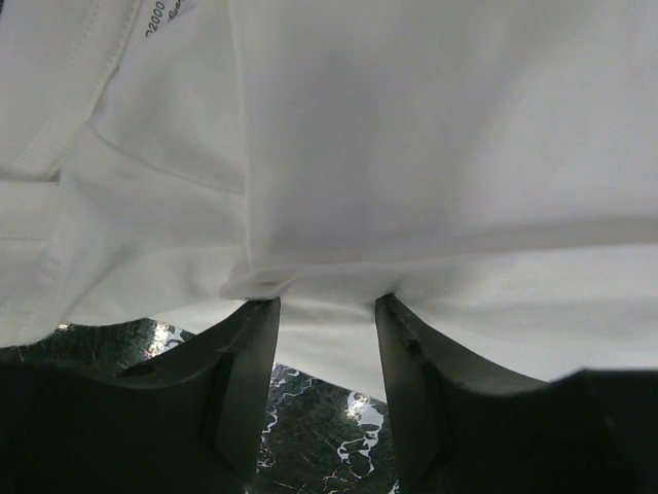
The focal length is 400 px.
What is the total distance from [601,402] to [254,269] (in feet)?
0.366

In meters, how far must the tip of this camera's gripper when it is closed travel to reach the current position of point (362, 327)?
0.018

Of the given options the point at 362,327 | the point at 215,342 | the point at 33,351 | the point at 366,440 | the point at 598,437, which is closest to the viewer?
the point at 598,437

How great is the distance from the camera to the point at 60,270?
141mm

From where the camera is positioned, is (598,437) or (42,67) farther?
(42,67)

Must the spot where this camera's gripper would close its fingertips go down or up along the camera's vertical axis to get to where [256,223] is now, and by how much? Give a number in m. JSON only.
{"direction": "up", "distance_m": 0.028}

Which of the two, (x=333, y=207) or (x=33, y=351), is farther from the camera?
(x=33, y=351)

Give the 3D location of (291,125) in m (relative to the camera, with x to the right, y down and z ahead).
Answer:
(-0.011, -0.035, 0.111)

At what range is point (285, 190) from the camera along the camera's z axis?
0.397ft

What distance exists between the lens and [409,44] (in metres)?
0.099

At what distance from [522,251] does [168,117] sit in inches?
4.44

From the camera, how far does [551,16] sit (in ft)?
0.305

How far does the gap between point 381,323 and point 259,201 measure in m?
0.057

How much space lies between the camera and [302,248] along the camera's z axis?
5.14 inches

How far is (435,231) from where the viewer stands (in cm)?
12.5

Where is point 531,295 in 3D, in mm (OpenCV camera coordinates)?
(66, 15, 132)

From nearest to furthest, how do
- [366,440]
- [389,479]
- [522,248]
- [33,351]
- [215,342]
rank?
[215,342], [522,248], [33,351], [366,440], [389,479]

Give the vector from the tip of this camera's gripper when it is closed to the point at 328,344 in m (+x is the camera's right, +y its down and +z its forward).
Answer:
(0.001, 0.018, 0.012)

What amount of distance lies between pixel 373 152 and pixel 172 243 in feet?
0.235

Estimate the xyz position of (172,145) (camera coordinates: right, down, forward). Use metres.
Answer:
(-0.047, -0.031, 0.118)

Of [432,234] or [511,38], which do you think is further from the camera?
[432,234]

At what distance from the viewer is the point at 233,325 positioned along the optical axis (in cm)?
10.7

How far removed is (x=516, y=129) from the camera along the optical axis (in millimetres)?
109

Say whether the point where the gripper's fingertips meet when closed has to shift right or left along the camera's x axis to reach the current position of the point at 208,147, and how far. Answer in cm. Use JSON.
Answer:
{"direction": "left", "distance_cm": 3.4}

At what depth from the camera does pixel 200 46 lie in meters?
0.102

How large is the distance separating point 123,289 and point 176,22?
9.2 cm

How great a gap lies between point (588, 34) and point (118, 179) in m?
0.134
